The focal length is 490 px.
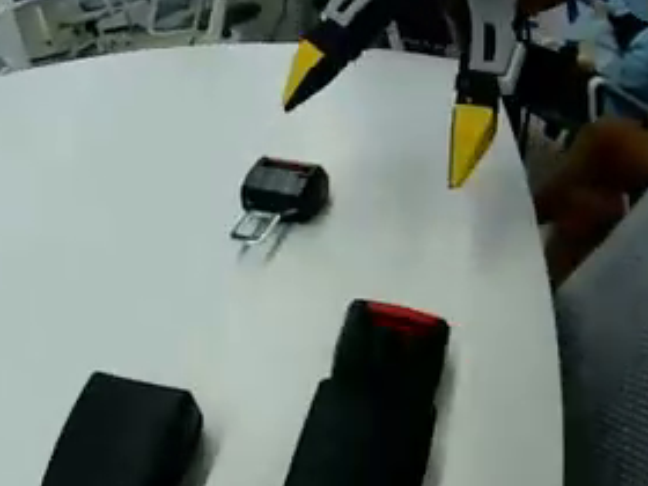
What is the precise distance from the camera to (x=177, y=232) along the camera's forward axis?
1.059ft

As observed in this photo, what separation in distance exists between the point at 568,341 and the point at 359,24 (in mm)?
230

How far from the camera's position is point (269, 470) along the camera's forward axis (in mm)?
192

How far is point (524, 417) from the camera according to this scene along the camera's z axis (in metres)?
0.219

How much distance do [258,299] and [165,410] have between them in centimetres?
10.3

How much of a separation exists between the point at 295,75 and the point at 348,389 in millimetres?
196

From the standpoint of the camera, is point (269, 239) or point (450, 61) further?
point (450, 61)

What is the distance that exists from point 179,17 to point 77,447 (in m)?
2.944

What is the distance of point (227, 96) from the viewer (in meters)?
0.528

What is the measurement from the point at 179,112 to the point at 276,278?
28.7 cm

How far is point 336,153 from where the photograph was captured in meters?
0.412

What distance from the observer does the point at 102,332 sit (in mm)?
250

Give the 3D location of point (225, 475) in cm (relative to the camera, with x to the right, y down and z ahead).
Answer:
(-4.0, 9.8, 18.9)

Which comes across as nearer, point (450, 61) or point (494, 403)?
point (494, 403)

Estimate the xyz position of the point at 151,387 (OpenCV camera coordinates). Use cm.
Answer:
(-7.0, 5.9, 18.6)

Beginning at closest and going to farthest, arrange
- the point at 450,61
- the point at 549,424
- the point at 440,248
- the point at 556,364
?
the point at 549,424 → the point at 556,364 → the point at 440,248 → the point at 450,61

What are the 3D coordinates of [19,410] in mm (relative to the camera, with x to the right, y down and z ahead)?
(-155, 82, 206)

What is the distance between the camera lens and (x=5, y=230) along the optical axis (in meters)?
0.334

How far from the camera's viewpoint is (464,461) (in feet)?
0.657

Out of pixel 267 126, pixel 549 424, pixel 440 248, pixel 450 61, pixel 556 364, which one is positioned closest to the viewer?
pixel 549 424

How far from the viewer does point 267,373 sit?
23.3 cm

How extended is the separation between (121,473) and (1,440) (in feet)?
0.298

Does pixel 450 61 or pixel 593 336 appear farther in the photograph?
pixel 450 61
